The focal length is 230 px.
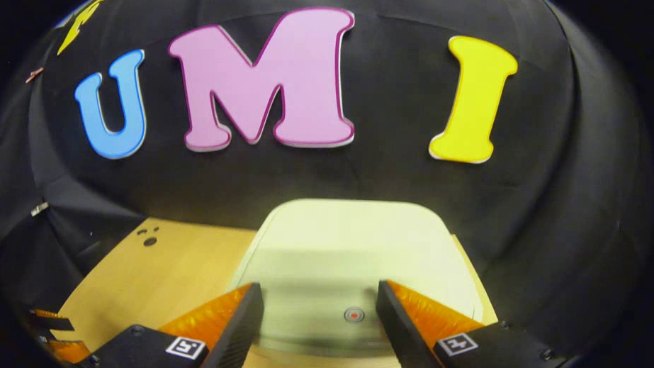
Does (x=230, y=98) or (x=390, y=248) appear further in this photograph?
(x=230, y=98)

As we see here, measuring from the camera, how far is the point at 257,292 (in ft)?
0.427

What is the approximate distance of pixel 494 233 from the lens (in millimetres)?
560

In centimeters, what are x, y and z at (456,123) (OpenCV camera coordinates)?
(24.9, -13.5, 37.2)

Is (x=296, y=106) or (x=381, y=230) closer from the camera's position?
(x=381, y=230)

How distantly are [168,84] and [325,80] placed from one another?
31.9 centimetres

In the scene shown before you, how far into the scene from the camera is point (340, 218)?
0.792ft

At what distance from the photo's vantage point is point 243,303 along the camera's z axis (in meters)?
0.107

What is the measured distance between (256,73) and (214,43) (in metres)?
0.116

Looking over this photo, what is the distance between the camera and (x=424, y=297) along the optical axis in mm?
114

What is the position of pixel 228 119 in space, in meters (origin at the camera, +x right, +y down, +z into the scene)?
(-0.186, -0.143, 0.391)

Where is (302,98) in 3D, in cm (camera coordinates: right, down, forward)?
(-4.0, -16.8, 36.5)

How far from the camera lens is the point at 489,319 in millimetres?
317

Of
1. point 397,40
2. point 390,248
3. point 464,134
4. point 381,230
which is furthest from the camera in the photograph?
point 464,134

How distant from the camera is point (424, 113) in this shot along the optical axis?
1.219ft

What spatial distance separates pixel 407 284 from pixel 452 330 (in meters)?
0.081

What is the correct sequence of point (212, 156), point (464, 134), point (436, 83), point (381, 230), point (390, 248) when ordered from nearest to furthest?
1. point (390, 248)
2. point (381, 230)
3. point (436, 83)
4. point (464, 134)
5. point (212, 156)

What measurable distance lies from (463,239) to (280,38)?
734mm

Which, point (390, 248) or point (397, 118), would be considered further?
point (397, 118)

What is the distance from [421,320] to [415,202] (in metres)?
0.450

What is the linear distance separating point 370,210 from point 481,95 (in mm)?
343

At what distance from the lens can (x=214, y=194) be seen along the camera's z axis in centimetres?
52.7

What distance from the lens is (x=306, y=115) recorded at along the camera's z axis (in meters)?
0.385
